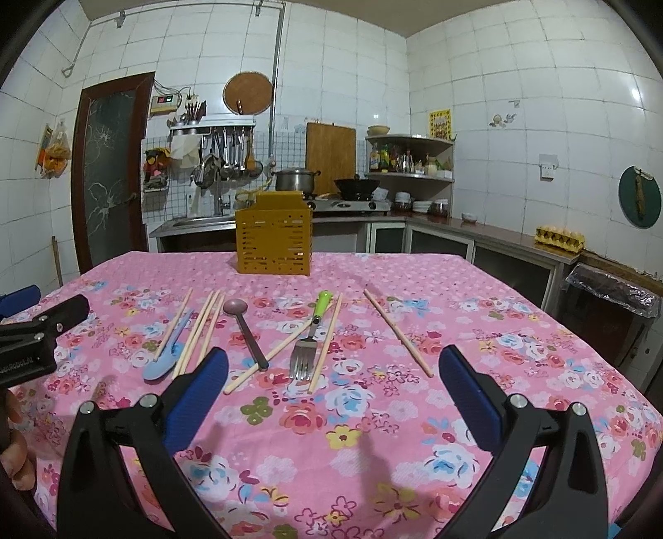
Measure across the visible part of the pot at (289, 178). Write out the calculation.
True span ~ 23.7 cm
Edges: (275, 178), (314, 182)
Apparent span = sqrt((314 - 275)**2 + (182 - 178)**2) = 39 px
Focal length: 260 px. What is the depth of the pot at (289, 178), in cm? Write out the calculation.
Depth = focal length * true span / apparent span = 260 * 23.7 / 39 = 158.0 cm
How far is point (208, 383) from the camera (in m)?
0.09
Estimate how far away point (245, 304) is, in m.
0.35
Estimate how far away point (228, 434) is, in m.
0.15
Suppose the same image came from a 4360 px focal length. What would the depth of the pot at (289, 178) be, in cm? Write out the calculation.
Depth = focal length * true span / apparent span = 4360 * 23.7 / 39 = 2649.5 cm
